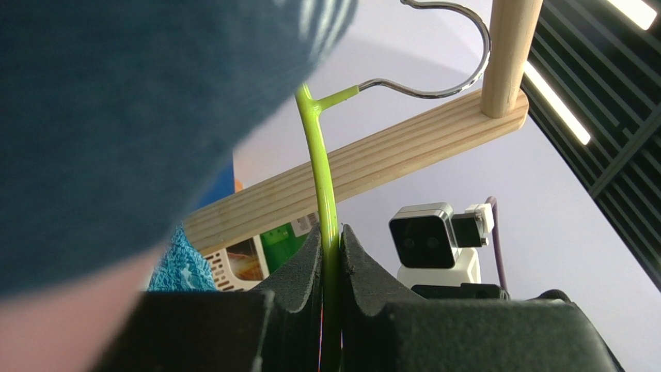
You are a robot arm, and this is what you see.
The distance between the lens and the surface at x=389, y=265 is 94.9 centimeters.
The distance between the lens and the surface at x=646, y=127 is 190.6 centimeters.
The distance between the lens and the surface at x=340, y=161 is 32.0 centimeters.
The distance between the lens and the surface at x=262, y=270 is 68.1 centimeters.
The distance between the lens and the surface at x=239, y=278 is 67.8 centimeters.
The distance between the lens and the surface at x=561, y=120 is 258.7 centimeters.
